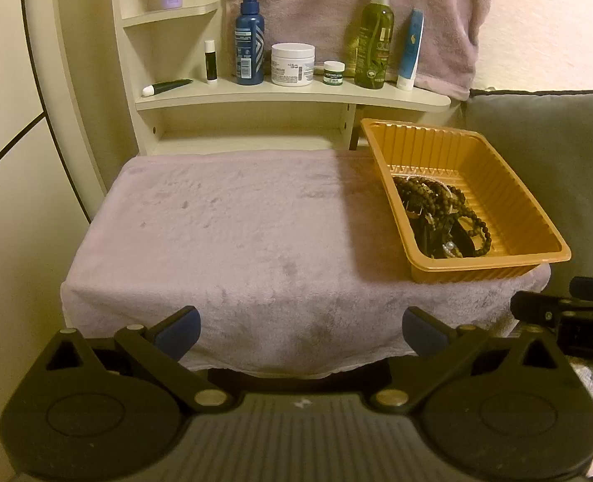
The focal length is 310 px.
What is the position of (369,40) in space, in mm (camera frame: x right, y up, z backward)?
(102, 283, -367)

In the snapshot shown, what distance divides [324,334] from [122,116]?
1.673 feet

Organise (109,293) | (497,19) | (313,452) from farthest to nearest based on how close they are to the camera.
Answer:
(497,19)
(109,293)
(313,452)

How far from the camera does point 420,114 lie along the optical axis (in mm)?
505

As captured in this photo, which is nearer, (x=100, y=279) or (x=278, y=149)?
(x=100, y=279)

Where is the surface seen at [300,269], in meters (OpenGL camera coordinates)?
(0.003, -0.027, -0.306)

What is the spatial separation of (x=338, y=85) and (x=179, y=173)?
10.38 inches

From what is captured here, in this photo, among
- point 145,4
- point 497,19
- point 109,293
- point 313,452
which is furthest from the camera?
point 497,19

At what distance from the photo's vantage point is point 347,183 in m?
0.404

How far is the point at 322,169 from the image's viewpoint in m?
0.424

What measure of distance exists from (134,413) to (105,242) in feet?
1.078

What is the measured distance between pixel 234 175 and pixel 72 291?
25.5 centimetres

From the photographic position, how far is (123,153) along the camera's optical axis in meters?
0.539

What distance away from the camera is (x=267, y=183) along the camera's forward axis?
398 mm

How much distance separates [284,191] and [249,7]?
261 millimetres

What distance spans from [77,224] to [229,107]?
1.325ft

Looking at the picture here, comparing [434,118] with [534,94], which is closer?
[534,94]

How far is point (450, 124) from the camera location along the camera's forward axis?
51.9cm

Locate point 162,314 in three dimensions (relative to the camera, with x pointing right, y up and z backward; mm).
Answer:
(-135, -74, -288)

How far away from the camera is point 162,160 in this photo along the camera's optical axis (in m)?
0.428

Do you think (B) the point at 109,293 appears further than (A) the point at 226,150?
No

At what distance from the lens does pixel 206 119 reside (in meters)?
0.501

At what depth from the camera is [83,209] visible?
1.841ft
